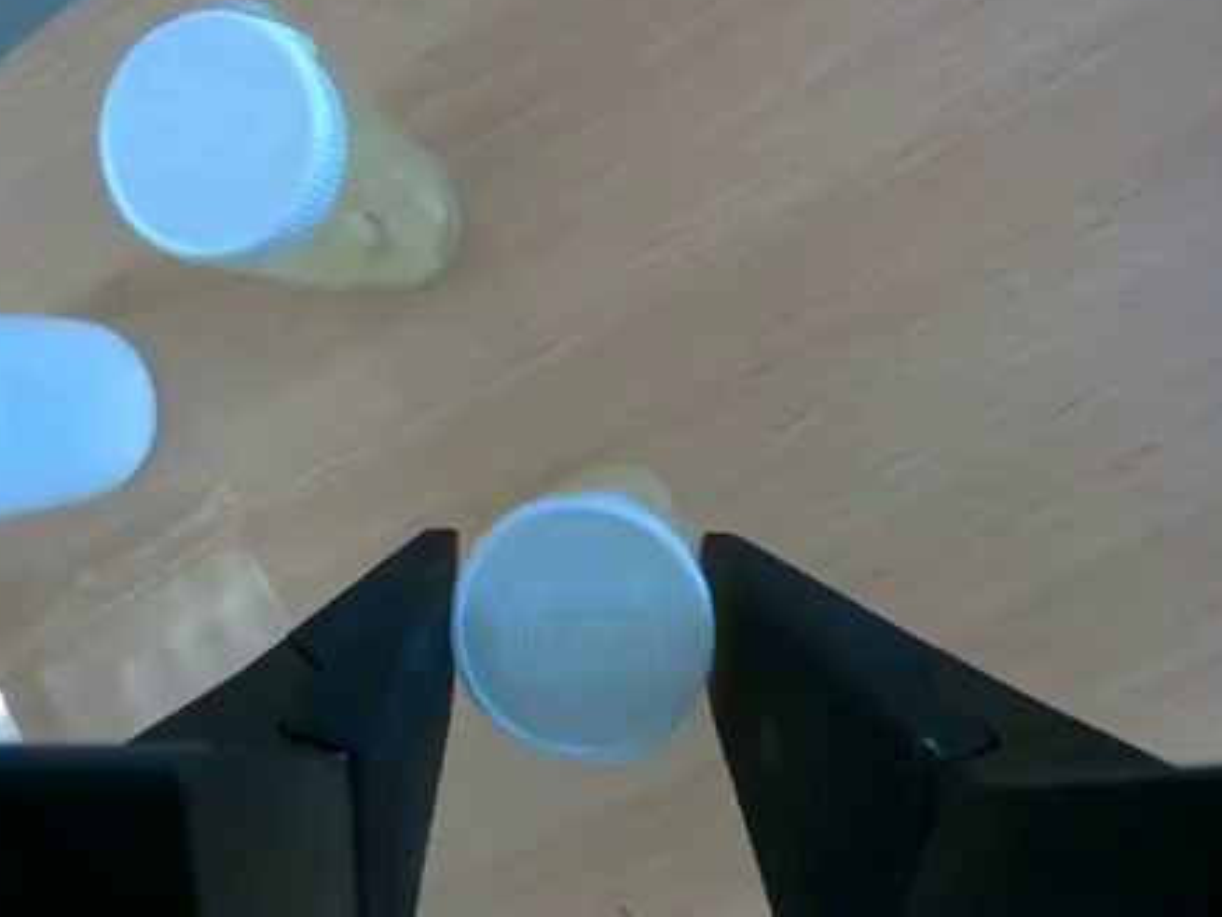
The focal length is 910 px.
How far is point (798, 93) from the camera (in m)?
0.138
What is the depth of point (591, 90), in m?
0.145
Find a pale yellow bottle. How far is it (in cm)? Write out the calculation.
Position in the image: (272, 180)
Edge pixels: (191, 258), (346, 96)
Apparent size = √((346 - 191)² + (258 - 96)²) = 224 px
Real size ≈ 2.4 cm
Distance from the camera = focal length · real size / apparent size = 910 · 2.4 / 224 = 9.8 cm
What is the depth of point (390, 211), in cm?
12.4
